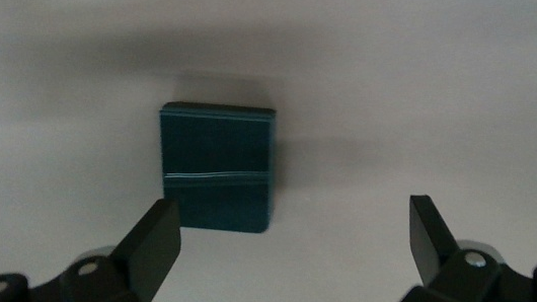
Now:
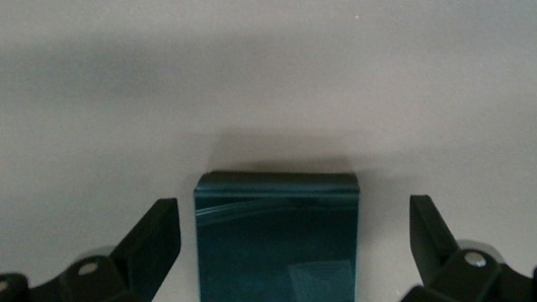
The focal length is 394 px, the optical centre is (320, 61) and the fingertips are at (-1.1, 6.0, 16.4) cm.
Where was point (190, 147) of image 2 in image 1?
[160, 83]
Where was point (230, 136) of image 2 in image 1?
[187, 76]
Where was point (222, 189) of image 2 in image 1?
[180, 110]
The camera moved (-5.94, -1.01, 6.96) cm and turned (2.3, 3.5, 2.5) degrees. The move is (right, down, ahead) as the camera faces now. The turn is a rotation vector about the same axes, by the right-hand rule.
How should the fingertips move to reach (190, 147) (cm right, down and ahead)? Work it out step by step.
Same point in image 1: (160, 83)
Lens distortion: small
Corrected for the turn = (160, 83) rotated by (-2.3, -3.5, -2.5) degrees = (132, 107)
Shift in x = 132 − 190 = -58 px
Pixels from centre = 132 − 320 = -188 px
Depth = (focal length × move right − pixels from centre × move ahead) / shift = (394 × (-5.94) − (-188) × 6.96) / (-58) = (-2340.36 − (-1308.48)) / (-58) = -1031.88 / (-58) = 17.8 cm
Right of the camera = (x − centre x) × depth / focal length = (190 − 320) × 17.8 / 394 = -5.9 cm
Down from the camera = (y − centre y) × depth / focal length = (147 − 61) × 17.8 / 394 = 3.9 cm
From the fingertips = (right, down, depth) − fingertips = (-5.9, 3.9, 17.8) − (-1.1, 6.0, 16.4) = (-4.8, -2.1, 1.4) cm
Is that point where the fingertips would close? no
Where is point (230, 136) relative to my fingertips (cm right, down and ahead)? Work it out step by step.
Same point in image 1: (187, 76)
Lens distortion: small
Corrected for the turn = (187, 76) rotated by (-2.3, -3.5, -2.5) degrees = (160, 99)
Shift in x = 160 − 230 = -70 px
Pixels from centre = 160 − 320 = -160 px
Depth = (focal length × move right − pixels from centre × move ahead) / shift = (394 × (-5.94) − (-160) × 6.96) / (-70) = (-2340.36 − (-1113.6)) / (-70) = -1226.76 / (-70) = 17.5 cm
Right of the camera = (x − centre x) × depth / focal length = (230 − 320) × 17.5 / 394 = -4.0 cm
Down from the camera = (y − centre y) × depth / focal length = (136 − 61) × 17.5 / 394 = 3.3 cm
From the fingertips = (right, down, depth) − fingertips = (-4.0, 3.3, 17.5) − (-1.1, 6.0, 16.4) = (-2.9, -2.7, 1.1) cm
Is that point where the fingertips would close? no
